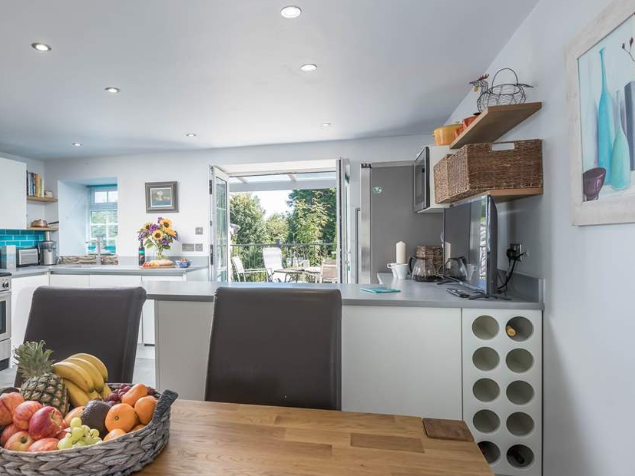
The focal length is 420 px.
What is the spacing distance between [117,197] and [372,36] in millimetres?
4185

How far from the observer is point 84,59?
2.25m

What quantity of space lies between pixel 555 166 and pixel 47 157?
528cm

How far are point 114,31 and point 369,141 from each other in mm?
3040

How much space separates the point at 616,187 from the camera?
54.7 inches

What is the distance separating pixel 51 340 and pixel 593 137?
6.44 ft

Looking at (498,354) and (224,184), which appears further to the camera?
(224,184)

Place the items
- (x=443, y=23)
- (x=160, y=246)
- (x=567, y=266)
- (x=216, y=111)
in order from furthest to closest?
(x=160, y=246)
(x=216, y=111)
(x=443, y=23)
(x=567, y=266)

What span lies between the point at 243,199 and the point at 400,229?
6842 mm

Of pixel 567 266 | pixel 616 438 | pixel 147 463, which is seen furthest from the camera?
pixel 567 266

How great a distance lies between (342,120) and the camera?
378cm

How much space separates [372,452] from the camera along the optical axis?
87 centimetres

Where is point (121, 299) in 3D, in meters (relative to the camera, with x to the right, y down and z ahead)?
(-0.68, 0.21, 1.37)

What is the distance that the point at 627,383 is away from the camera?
1.39 m

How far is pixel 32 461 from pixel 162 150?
4523 mm

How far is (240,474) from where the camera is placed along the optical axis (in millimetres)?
772

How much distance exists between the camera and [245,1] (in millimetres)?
1801

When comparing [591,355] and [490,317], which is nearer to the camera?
[591,355]

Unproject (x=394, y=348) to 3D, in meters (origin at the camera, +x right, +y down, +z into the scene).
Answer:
(0.35, 0.52, 2.02)

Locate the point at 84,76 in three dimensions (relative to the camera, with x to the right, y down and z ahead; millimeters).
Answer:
(-1482, -1028, 2484)

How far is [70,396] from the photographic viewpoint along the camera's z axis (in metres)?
0.86

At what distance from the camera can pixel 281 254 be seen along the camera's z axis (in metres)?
8.56

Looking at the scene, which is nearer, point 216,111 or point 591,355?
point 591,355
